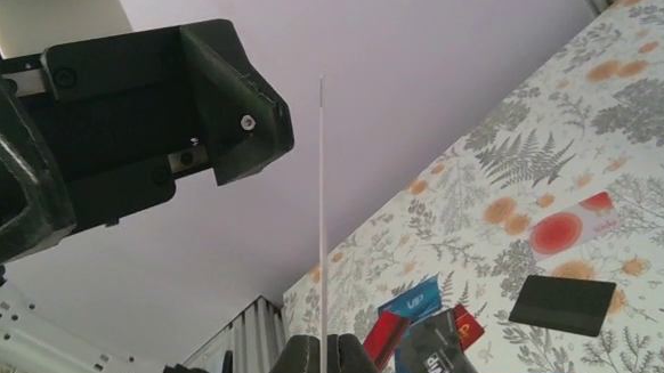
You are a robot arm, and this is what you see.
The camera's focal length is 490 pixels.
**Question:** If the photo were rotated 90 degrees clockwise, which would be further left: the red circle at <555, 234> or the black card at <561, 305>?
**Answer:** the black card

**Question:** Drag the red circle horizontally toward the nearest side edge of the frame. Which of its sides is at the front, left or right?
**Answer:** right

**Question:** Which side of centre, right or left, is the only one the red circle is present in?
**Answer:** right

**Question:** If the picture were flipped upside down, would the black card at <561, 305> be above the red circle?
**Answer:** yes

